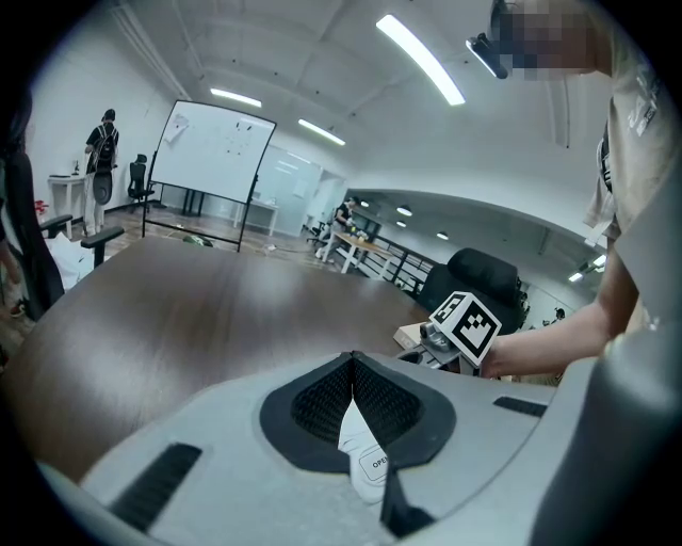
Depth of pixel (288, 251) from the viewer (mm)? It's 3223 millimetres away.
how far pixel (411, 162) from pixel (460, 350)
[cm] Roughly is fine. It comes to 394 centimetres.
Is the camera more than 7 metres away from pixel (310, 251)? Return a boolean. False
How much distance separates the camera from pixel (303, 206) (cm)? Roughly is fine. Pixel (303, 206) sits about 459 centimetres away.
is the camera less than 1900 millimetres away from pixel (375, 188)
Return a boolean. False
